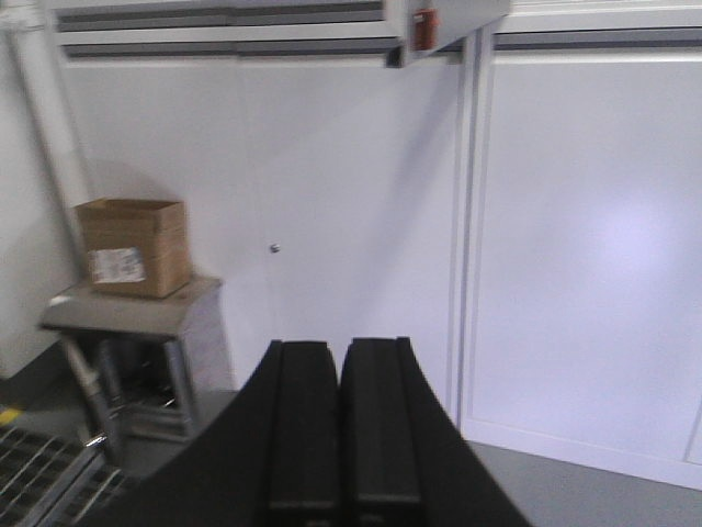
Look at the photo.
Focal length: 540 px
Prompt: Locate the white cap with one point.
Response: no white cap visible

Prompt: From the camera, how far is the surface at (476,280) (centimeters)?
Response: 114

